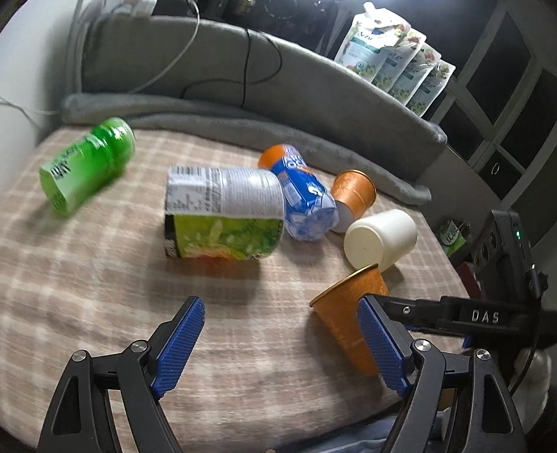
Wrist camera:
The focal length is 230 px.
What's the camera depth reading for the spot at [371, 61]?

about 40.7 centimetres

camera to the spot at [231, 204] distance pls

about 17.1 centimetres

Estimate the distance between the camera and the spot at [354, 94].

about 37.3 centimetres

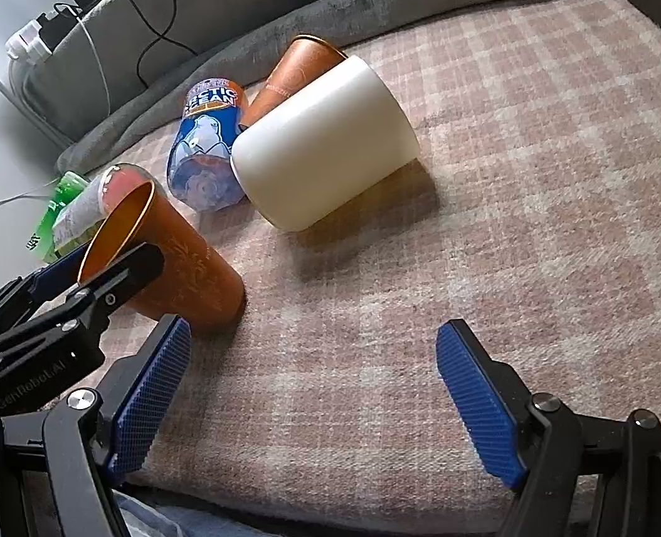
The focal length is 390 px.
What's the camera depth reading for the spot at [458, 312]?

about 17.3 centimetres

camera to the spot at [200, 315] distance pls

about 21.2 centimetres

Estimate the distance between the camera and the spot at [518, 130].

about 20.6 centimetres

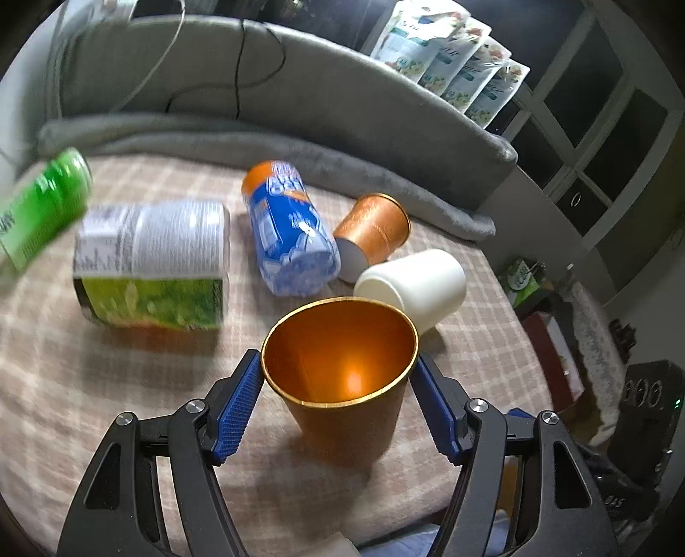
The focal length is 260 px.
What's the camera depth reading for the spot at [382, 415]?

about 10.1 centimetres

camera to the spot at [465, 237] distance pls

about 44.9 centimetres

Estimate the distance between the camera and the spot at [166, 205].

about 12.7 centimetres

